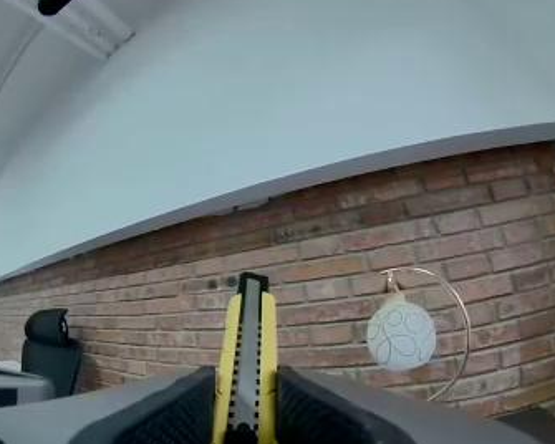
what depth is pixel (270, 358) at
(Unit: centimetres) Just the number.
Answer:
10.9
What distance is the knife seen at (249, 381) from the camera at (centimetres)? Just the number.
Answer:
10.0
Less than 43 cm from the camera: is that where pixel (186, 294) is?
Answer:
No
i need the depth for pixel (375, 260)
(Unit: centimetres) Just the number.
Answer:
62.3
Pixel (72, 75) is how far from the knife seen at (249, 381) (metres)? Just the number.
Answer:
2.582
